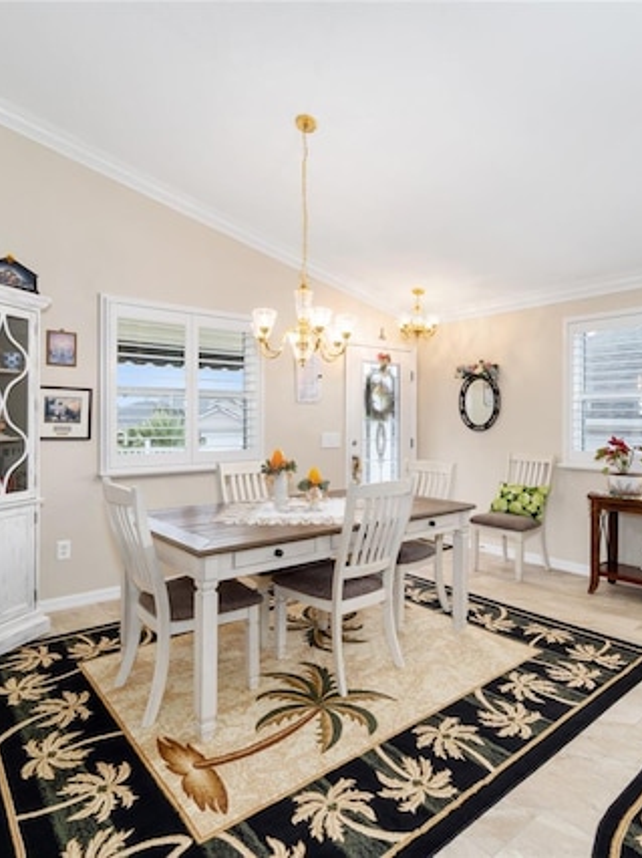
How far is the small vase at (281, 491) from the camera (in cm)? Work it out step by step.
Opposite edges: (280, 471), (279, 510)
Actual size ≈ 22.9 cm
Size in pixels = √((280 − 279)² + (510 − 471)²) = 39 px
Focal length ≈ 540 px
Distance from the camera = focal length × actual size ÷ size in pixels = 540 × 22.9 ÷ 39 = 317.1 cm
